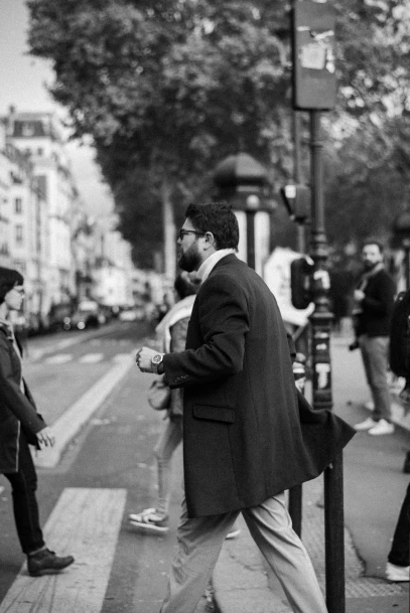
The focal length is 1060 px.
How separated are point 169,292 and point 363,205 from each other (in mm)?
36184

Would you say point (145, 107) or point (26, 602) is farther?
point (145, 107)

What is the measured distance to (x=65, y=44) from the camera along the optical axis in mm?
32287

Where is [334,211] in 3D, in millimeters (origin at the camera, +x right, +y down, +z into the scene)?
(5789, -4217, 47286)

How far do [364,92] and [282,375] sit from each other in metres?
28.4

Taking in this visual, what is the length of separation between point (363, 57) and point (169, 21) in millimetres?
6152

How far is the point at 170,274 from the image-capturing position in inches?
1547

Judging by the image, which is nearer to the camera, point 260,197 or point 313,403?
point 313,403

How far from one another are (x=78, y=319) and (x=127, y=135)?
118ft

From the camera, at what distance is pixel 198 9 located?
3186cm

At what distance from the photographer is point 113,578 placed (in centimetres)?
596

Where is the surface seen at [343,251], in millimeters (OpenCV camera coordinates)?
(6968, -2797, 53565)

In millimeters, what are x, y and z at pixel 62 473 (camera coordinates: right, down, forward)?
(-1261, 1485, 9432)

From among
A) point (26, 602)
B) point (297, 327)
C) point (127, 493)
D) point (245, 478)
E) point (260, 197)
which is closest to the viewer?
point (245, 478)

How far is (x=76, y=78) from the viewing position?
3224 cm

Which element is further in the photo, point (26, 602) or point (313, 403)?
point (313, 403)

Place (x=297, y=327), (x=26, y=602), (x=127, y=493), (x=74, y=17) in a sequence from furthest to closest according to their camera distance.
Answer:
(x=74, y=17), (x=297, y=327), (x=127, y=493), (x=26, y=602)

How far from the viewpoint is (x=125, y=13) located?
31.1m

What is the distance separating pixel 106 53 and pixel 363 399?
66.1ft

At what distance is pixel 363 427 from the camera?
11.3 metres

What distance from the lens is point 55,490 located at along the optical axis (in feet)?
28.2

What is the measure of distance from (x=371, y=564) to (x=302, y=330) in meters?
8.01

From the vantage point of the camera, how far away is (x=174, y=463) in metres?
9.93
